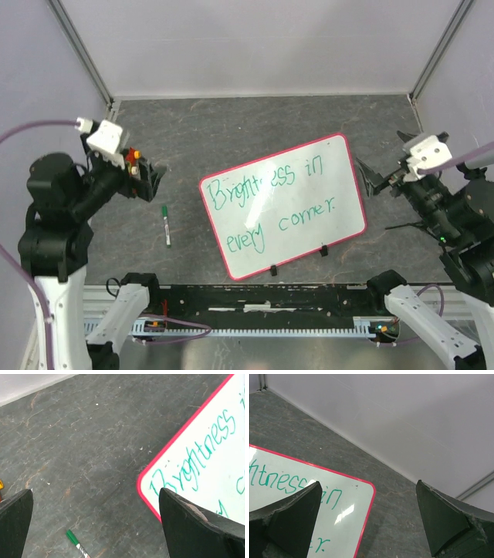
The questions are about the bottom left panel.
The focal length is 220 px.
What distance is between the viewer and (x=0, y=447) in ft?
1.946

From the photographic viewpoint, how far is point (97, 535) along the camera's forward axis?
50.4 centimetres

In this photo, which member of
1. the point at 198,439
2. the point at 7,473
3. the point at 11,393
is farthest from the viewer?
the point at 11,393

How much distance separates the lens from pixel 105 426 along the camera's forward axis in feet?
2.087

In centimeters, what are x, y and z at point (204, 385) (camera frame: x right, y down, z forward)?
(25.6, -25.3, 71.6)

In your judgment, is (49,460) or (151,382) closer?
(49,460)

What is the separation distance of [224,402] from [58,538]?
0.451 m

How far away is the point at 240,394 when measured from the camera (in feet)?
1.487

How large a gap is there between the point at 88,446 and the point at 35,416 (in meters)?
0.202

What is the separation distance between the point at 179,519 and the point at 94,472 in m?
0.469

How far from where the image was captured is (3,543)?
9.7cm

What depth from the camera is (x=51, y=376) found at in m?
0.700

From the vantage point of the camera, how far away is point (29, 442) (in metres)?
0.603

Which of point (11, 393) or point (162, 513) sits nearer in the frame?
point (162, 513)

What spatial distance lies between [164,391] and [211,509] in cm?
41.7

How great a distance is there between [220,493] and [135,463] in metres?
0.221

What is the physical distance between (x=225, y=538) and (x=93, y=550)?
0.458 meters

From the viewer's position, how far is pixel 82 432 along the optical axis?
0.624 metres

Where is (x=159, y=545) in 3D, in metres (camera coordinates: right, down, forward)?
(0.083, 0.180, 0.503)

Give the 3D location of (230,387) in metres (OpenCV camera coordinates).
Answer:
(0.204, -0.149, 0.437)

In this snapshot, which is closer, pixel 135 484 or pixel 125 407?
pixel 135 484

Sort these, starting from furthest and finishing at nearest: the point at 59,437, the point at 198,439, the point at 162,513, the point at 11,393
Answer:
the point at 11,393, the point at 59,437, the point at 198,439, the point at 162,513

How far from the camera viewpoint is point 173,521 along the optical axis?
0.123m
